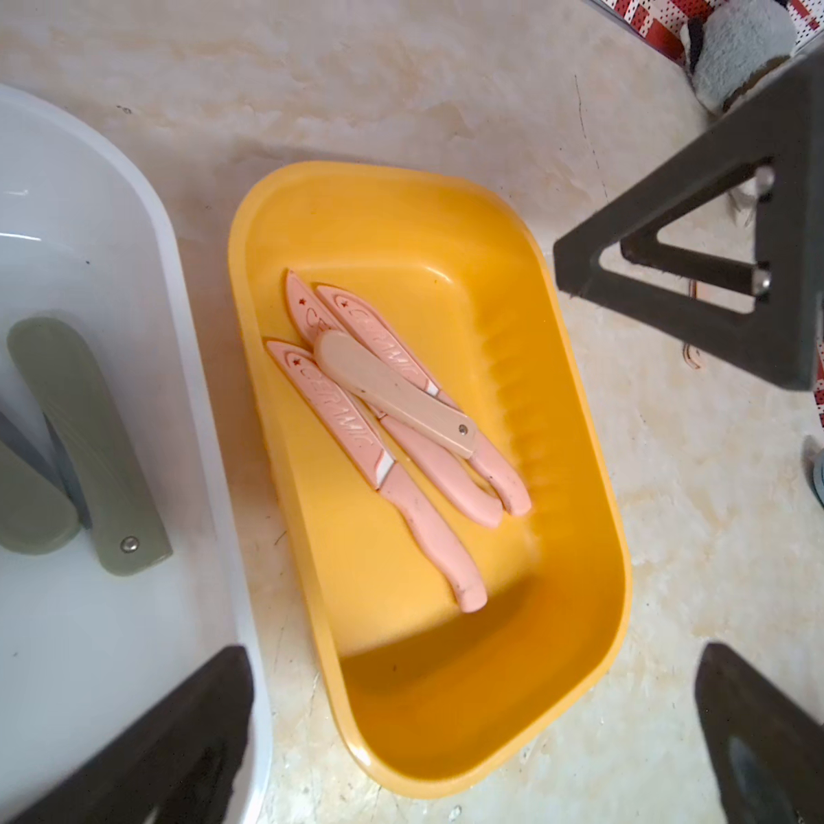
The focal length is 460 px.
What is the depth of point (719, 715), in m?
0.086
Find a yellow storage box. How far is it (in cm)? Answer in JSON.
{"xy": [448, 678], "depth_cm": 23.9}
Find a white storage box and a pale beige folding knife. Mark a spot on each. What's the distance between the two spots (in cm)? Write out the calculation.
White storage box: pixel (18, 177), depth ≈ 16.2 cm
Pale beige folding knife: pixel (398, 395), depth ≈ 25.0 cm
Offset across the image ≈ 13.9 cm
Depth offset = 25.0 − 16.2 = 8.8 cm
Total distance = √(offset across the image² + depth offset²) = √(13.9² + 8.8²) = 16.5 cm
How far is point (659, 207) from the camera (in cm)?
13.5
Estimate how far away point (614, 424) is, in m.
0.367
